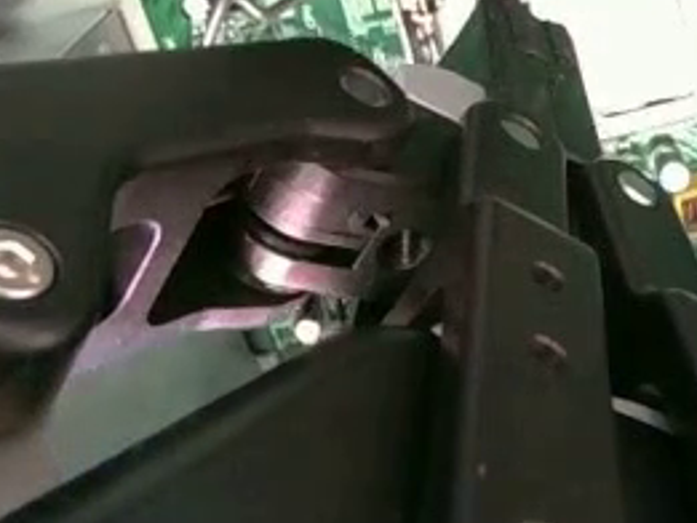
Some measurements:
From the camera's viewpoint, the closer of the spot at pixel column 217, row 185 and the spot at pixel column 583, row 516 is the spot at pixel column 583, row 516.
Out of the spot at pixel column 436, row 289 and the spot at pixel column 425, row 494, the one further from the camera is the spot at pixel column 436, row 289.
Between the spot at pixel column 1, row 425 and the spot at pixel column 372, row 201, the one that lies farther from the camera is the spot at pixel column 372, row 201.
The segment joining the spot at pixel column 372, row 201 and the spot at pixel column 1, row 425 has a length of 2 inches.
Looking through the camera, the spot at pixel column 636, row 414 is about 4 inches away.
